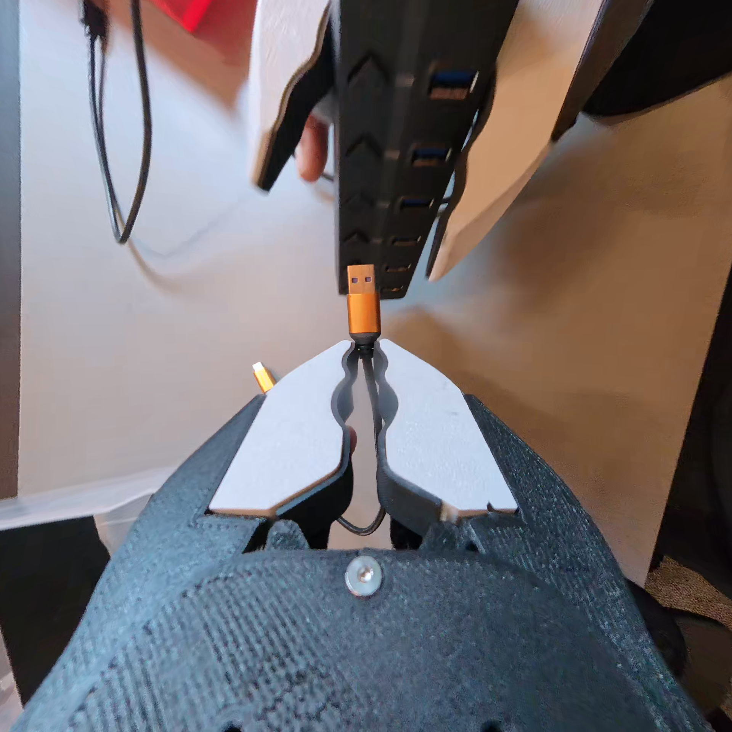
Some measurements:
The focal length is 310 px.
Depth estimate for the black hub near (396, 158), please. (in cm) 11
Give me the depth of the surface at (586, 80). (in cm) 9
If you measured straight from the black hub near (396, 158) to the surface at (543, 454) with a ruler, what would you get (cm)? 22
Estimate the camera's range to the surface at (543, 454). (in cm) 23
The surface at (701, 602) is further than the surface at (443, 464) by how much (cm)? 85
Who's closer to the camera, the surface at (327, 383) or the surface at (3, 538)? surface at (327, 383)
